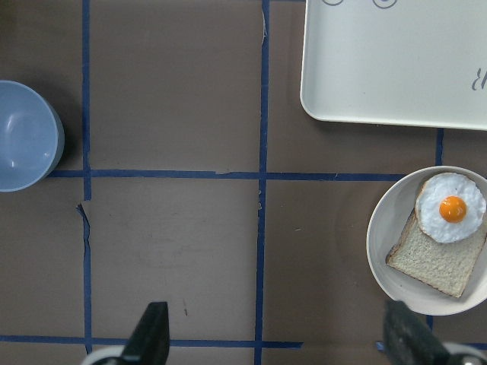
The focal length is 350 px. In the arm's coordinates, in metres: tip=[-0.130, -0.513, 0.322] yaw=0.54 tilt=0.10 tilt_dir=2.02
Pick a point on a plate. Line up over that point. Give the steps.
Plate: at (423, 299)
Where the gripper would land: (254, 221)
Gap right in the image: about 0.226 m
Gap up in the image: about -0.109 m
Image right, in the arm's axes = (cos(yaw), sin(yaw)) = (cos(0.54), sin(0.54)) = (0.858, 0.514)
Image up, in the arm's axes = (-sin(yaw), cos(yaw)) = (-0.514, 0.858)
Move = gap right * image right + gap up * image up = 0.226 * (0.858, 0.514) + (-0.109) * (-0.514, 0.858) = (0.250, 0.023) m
Target = tip + move = (-0.130, -0.513) + (0.250, 0.023) = (0.120, -0.490) m
Distance to move = sqrt(0.250^2 + 0.023^2) = 0.251 m
Lined up before moving (within 0.02 m)? 0.251 >= 0.02, so no
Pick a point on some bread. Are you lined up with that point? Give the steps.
Bread: at (442, 265)
Where the gripper would land: (254, 221)
Gap right in the image: about 0.249 m
Gap up in the image: about -0.062 m
Image right, in the arm's axes = (cos(yaw), sin(yaw)) = (cos(0.54), sin(0.54)) = (0.858, 0.514)
Image up, in the arm's axes = (-sin(yaw), cos(yaw)) = (-0.514, 0.858)
Move = gap right * image right + gap up * image up = 0.249 * (0.858, 0.514) + (-0.062) * (-0.514, 0.858) = (0.246, 0.075) m
Target = tip + move = (-0.130, -0.513) + (0.246, 0.075) = (0.116, -0.438) m
Distance to move = sqrt(0.246^2 + 0.075^2) = 0.257 m
Lined up (within 0.02 m)? 0.257 >= 0.02, so no
